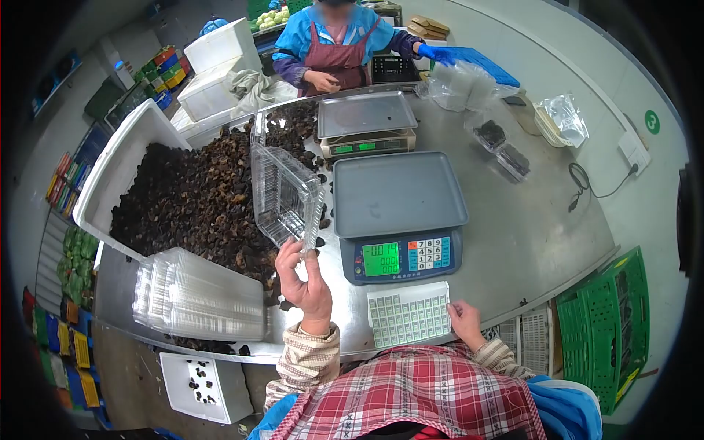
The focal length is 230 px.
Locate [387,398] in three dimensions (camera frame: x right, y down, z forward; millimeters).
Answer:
(40, 192, 184)

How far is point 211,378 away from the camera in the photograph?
3.495 ft

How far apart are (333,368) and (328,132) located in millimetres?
693

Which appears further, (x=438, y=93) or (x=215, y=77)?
(x=215, y=77)

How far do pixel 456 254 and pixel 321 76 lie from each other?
76.4cm

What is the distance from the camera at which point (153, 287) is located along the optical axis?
1.124ft

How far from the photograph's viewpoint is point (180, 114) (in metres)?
1.798

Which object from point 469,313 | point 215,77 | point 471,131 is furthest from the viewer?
point 215,77

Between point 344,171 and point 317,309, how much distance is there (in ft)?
1.317

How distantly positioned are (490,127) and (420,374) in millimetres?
904

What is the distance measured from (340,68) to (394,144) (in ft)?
1.638

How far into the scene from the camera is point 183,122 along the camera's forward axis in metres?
1.647

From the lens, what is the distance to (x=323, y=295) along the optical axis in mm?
324

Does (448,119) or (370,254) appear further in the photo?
(448,119)

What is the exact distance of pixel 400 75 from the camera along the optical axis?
1.874 metres

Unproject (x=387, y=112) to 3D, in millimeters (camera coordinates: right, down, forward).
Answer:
(136, -396, 755)

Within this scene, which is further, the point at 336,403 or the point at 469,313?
the point at 469,313

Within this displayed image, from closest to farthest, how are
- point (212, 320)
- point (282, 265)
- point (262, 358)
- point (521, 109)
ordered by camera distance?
1. point (282, 265)
2. point (212, 320)
3. point (262, 358)
4. point (521, 109)

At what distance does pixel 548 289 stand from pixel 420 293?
0.503 m

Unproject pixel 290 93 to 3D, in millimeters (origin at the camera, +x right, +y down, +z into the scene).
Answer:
(-495, -1033, 1585)

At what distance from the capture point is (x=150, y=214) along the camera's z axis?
658mm

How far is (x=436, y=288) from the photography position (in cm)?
52.8

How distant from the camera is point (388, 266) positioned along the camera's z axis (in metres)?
0.569
